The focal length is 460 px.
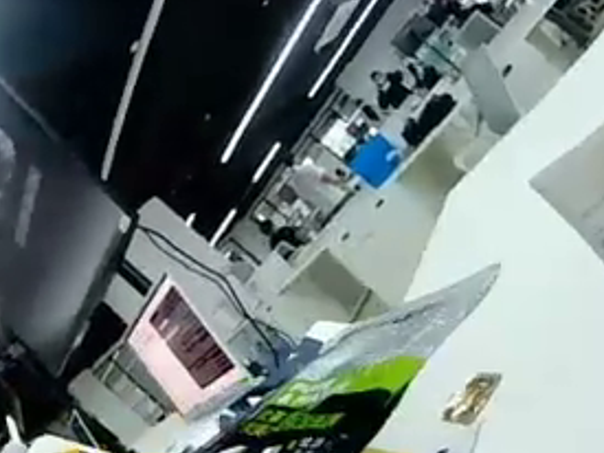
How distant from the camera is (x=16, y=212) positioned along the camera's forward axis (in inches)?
28.39

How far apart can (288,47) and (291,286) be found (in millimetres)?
2856

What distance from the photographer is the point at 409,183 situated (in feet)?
9.236

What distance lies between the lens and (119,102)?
3396mm

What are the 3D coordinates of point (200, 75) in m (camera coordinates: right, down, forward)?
(-0.927, -1.457, 4.232)

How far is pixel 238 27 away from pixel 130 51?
1374mm

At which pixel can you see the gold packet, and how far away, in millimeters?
(468, 394), 461 millimeters

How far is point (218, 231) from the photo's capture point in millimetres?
5621

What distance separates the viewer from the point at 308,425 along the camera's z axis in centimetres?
12.0

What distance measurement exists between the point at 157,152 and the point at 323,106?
2.297 meters

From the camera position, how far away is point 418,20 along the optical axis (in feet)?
17.069

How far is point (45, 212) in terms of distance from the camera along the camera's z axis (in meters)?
0.680

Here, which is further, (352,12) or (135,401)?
(352,12)

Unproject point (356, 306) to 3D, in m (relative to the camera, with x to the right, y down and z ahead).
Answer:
(0.509, 0.718, 4.175)

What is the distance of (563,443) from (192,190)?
553.3 cm

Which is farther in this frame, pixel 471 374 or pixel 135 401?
pixel 135 401

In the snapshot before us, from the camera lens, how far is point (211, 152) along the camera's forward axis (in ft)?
17.669

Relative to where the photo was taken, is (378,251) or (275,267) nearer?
(378,251)
